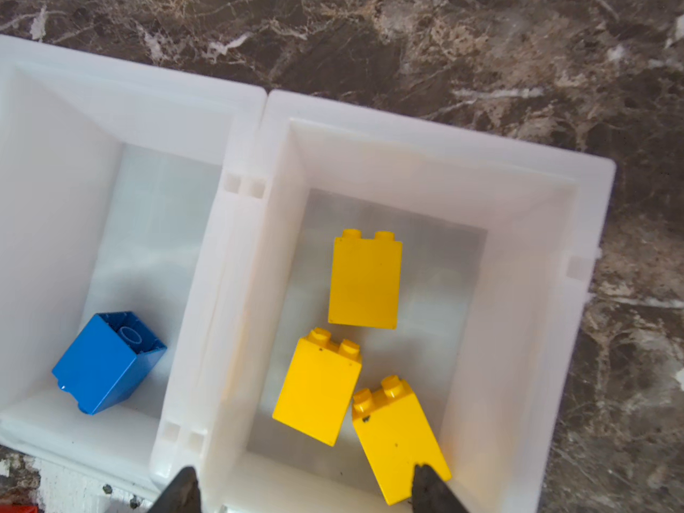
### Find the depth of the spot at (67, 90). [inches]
approximately 6.1 inches

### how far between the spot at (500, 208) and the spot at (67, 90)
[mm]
approximately 197 millimetres

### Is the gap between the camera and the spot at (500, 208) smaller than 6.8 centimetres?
no

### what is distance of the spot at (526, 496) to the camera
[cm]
approximately 11.9 centimetres

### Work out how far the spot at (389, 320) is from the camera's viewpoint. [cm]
approximately 16.8 centimetres

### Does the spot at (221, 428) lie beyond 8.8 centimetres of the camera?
yes

